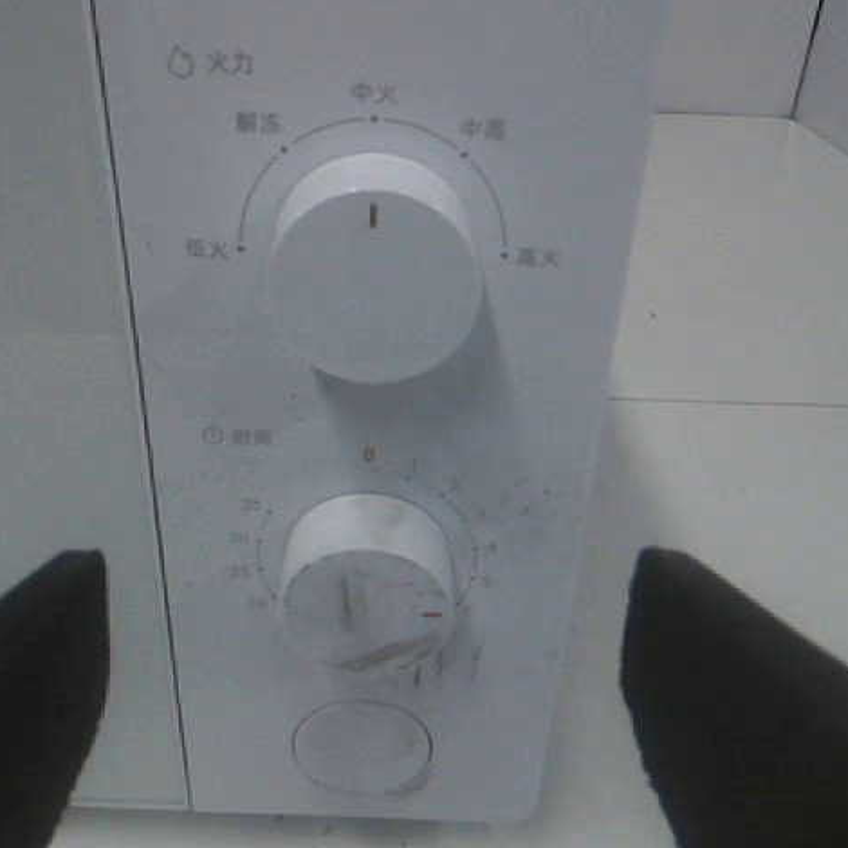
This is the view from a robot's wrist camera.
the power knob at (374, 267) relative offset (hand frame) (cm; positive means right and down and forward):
0.2, -3.6, 4.4
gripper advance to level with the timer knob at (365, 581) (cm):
5.5
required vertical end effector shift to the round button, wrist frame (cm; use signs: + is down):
9.9
